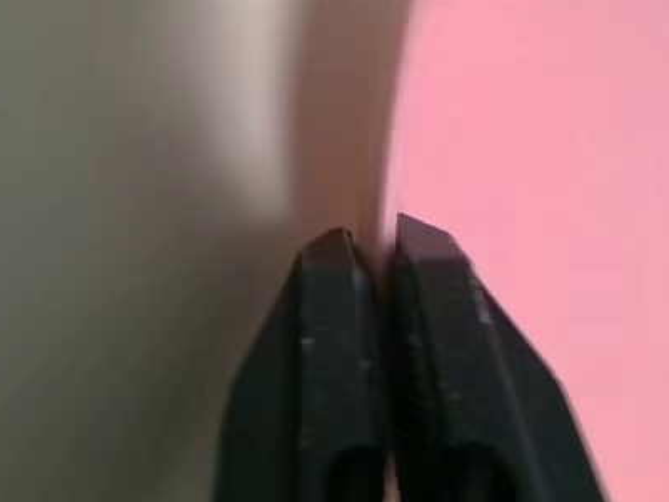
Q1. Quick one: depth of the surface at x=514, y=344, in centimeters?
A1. 7.2 cm

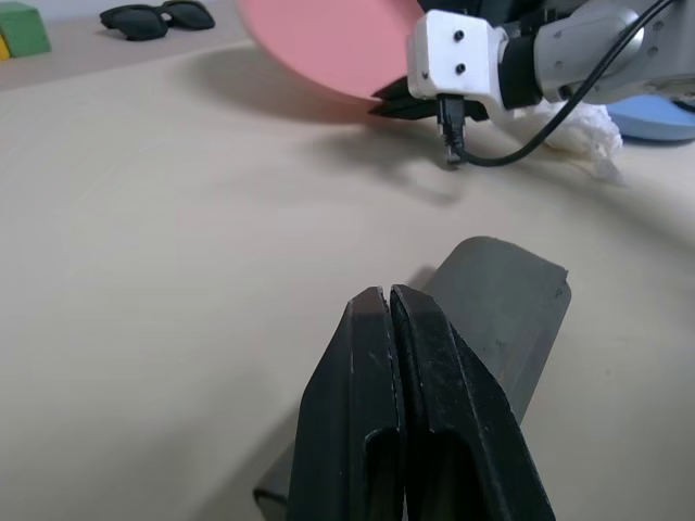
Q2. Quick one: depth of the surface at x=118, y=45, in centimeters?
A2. 49.1 cm

